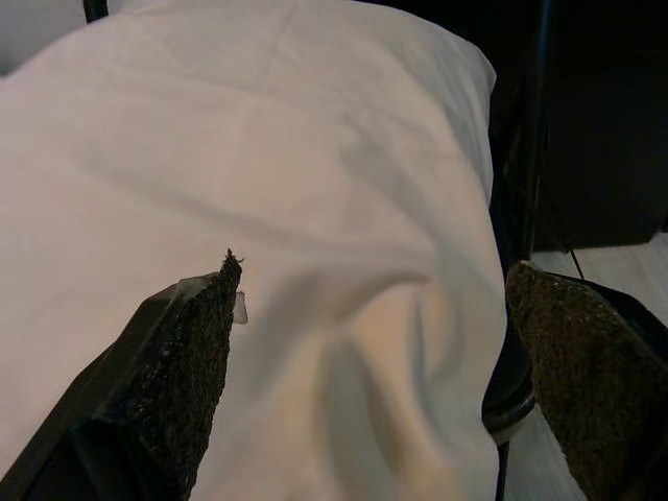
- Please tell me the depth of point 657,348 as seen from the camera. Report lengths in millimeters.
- 65 mm.
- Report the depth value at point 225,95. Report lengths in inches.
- 8.2 in.
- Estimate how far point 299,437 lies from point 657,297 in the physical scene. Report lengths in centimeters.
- 91.1 cm.
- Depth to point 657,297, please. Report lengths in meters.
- 0.791 m.
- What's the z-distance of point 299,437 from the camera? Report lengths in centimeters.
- 12.6 cm.
